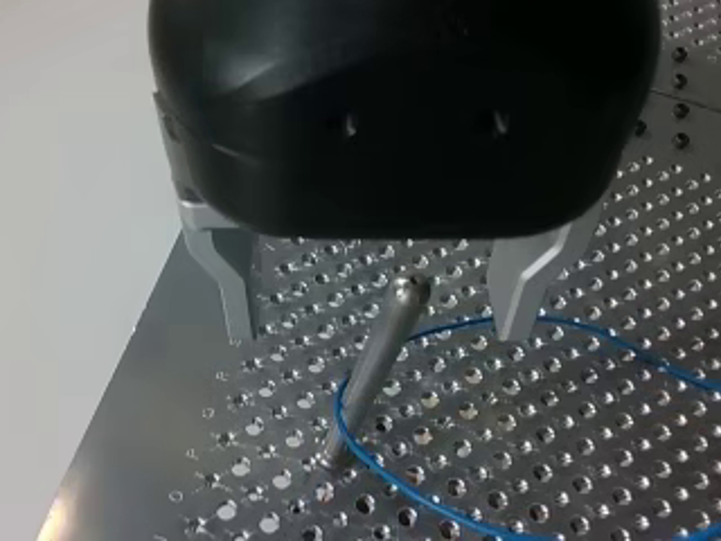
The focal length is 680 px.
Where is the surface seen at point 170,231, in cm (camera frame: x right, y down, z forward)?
(-10.5, -2.2, 37.2)

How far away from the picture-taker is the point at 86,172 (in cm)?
38.3

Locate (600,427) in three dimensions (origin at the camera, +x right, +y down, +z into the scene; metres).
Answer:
(0.123, 0.081, 0.357)

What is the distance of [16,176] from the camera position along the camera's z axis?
0.374 metres

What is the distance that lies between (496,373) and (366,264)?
91mm

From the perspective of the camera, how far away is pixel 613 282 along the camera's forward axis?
406 mm

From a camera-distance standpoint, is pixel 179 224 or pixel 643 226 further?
pixel 643 226

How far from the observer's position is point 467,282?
388 mm

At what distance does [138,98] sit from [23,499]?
0.802ft

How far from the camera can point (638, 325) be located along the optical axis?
0.393 meters

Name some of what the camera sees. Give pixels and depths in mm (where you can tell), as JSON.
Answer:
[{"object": "cable", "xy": [586, 330]}, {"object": "table", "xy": [632, 474], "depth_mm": 346}]

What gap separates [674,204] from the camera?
44.7cm

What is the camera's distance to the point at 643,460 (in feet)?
1.150

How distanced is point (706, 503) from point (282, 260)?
0.247 meters

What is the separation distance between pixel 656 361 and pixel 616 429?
5.0cm

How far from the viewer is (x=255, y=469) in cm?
31.2

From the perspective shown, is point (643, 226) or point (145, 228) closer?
point (145, 228)

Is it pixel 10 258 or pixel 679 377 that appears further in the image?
pixel 679 377
